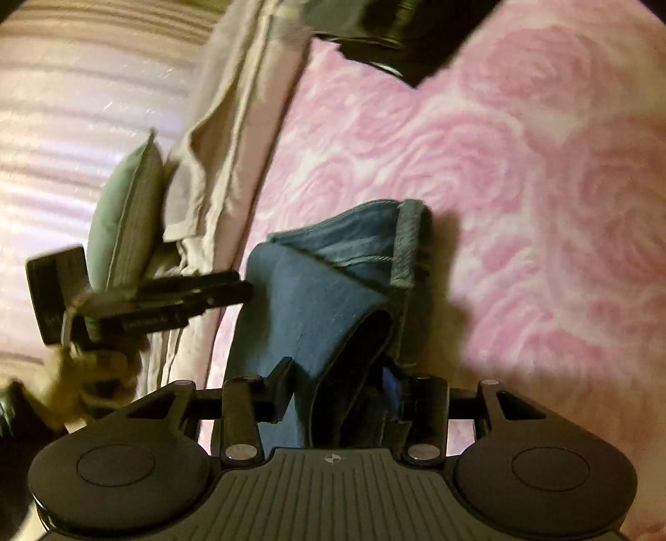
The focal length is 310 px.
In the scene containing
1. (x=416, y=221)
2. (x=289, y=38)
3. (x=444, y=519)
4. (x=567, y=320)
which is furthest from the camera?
(x=289, y=38)

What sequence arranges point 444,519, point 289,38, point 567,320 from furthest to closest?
1. point 289,38
2. point 567,320
3. point 444,519

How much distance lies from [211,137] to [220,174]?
0.068 meters

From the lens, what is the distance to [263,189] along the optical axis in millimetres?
513

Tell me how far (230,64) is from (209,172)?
22.4 cm

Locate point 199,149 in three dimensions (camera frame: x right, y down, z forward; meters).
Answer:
(-0.204, -0.224, 0.458)

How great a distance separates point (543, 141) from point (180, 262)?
57.1 cm

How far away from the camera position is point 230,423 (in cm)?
6.8

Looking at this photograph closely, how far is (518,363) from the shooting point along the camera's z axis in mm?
168

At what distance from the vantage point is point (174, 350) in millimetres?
552

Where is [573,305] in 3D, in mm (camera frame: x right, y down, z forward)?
(151, 13, 145)

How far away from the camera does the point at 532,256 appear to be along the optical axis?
0.172m

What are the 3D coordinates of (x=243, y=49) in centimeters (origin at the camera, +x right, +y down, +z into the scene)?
(-14.9, -44.0, 45.3)

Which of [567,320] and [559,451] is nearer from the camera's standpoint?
[559,451]

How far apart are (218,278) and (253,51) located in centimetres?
45.6

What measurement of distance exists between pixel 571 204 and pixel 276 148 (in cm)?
46.2

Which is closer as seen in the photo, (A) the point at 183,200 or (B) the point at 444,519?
(B) the point at 444,519

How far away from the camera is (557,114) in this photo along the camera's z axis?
0.512 feet

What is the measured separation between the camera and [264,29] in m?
0.435

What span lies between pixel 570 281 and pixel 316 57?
52.9 centimetres

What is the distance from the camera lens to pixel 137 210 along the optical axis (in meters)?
0.472

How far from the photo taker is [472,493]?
1.66 inches
